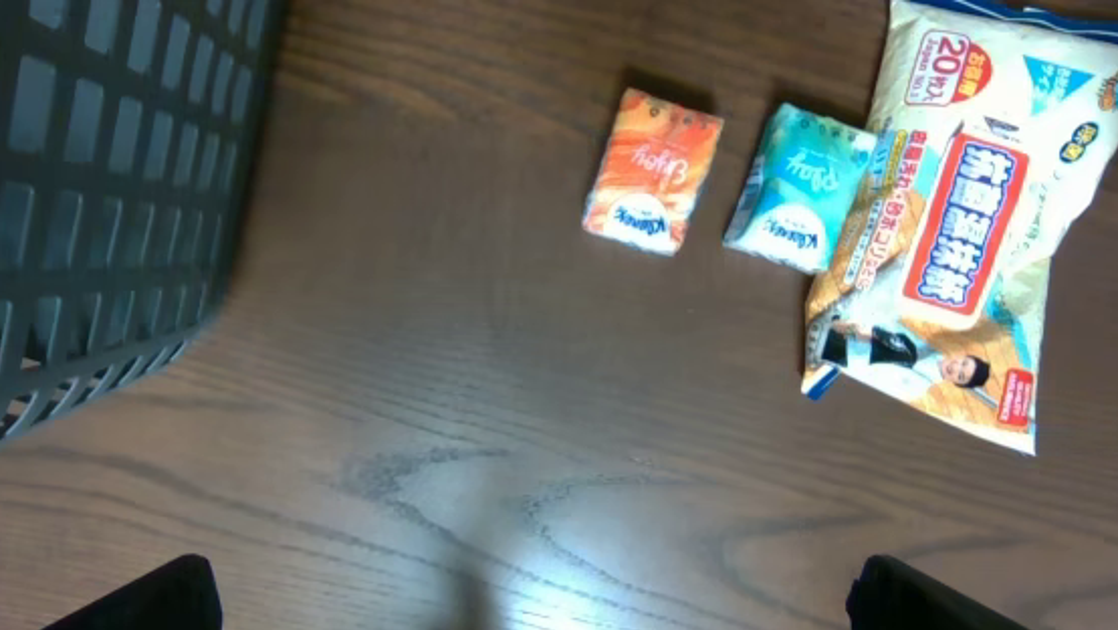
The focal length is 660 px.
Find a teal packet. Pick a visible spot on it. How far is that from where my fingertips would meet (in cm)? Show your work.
Where the fingertips would meet: at (522, 597), depth ≈ 9.5 cm
Teal packet: at (816, 152), depth ≈ 32.5 cm
Ahead = object depth − fingertip depth = 32.5 − 9.5 = 23.0 cm
Right of the fingertips ≈ 14.4 cm
Down from the fingertips ≈ -14.0 cm
Distance = √(ahead² + right² + down²) = √(23.0² + 14.4² + (-14.0)²) = 30.5 cm
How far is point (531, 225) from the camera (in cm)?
37.0
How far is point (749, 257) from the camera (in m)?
0.366
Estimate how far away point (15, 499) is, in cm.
40.8
